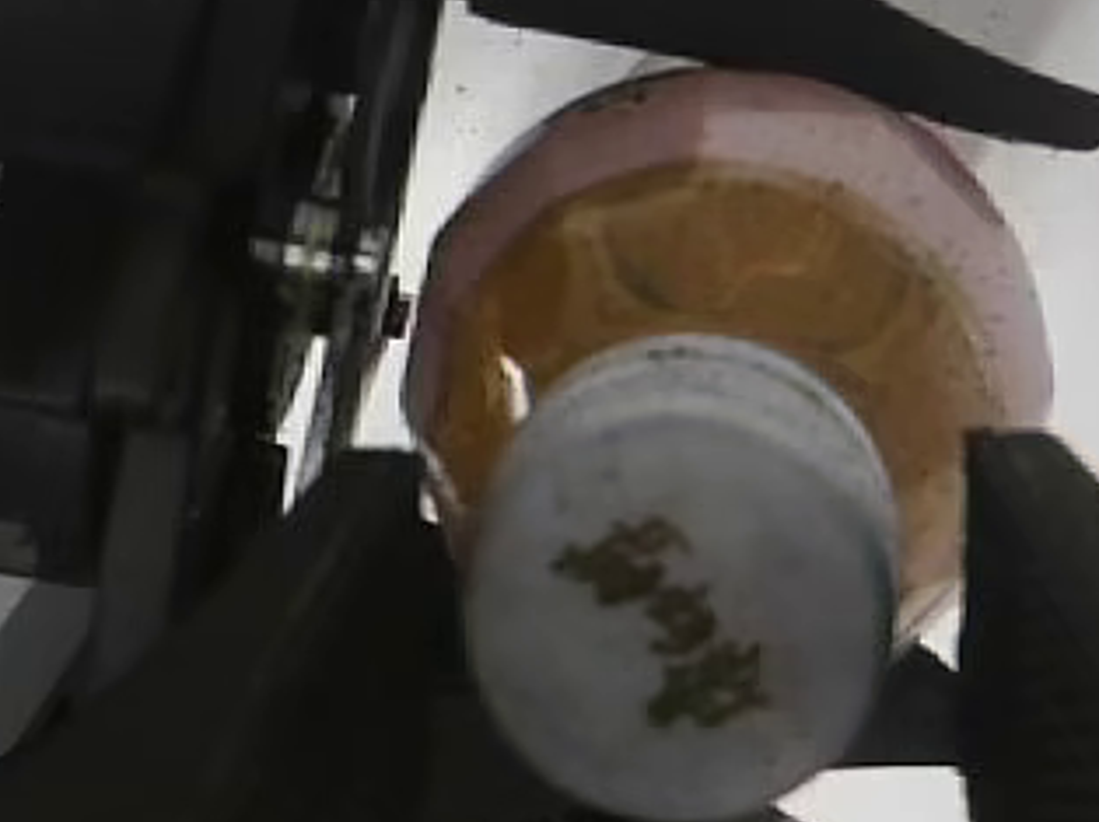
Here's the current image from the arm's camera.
(1) I'd like the distance from the camera to the white cap. Give it in centimetres. Tell me briefly.
Solution: About 10.4 centimetres from the camera.
(2) Please work out how wide the white cap is. Give it in centimetres. Tell me briefly.
Solution: The white cap: about 2.6 centimetres.
(3) Distance of the bottle from the lens (centimetres)? Answer in a sentence.
Solution: The camera is 13.9 centimetres from the bottle.
